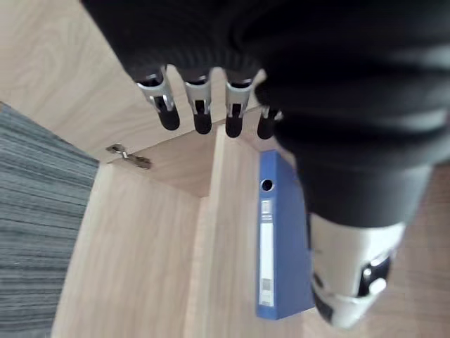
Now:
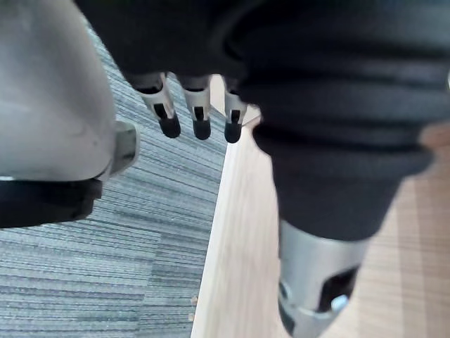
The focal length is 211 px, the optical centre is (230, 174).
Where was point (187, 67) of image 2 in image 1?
on the gripper
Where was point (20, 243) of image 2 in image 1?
out of view
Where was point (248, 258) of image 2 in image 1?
[101, 296]
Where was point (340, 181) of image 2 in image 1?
on the gripper
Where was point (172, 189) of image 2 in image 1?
[12, 234]
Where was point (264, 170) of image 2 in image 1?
[130, 207]
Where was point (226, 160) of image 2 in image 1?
[89, 196]
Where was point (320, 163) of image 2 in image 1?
on the gripper
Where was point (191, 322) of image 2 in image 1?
out of view
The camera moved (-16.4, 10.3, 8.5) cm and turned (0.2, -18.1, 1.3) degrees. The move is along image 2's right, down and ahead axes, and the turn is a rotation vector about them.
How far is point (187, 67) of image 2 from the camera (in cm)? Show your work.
Same point in image 1: it moves with the camera, so can't triangulate
Depth ≈ 6.3 cm
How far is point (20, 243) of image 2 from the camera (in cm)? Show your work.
Same point in image 1: out of view, so can't triangulate
Depth ≈ 31.4 cm
